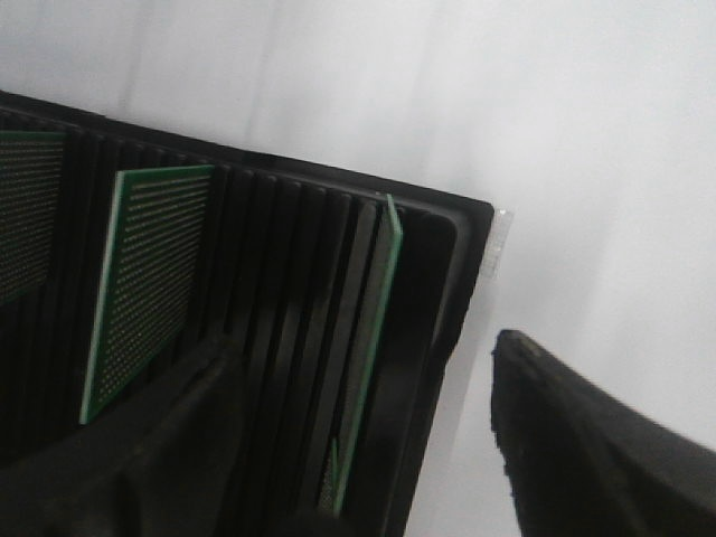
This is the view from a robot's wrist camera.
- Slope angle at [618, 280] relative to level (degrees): 0 deg
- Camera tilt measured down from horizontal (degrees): 74 deg
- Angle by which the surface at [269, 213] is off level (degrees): 4 deg
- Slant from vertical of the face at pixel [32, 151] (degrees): 21 deg
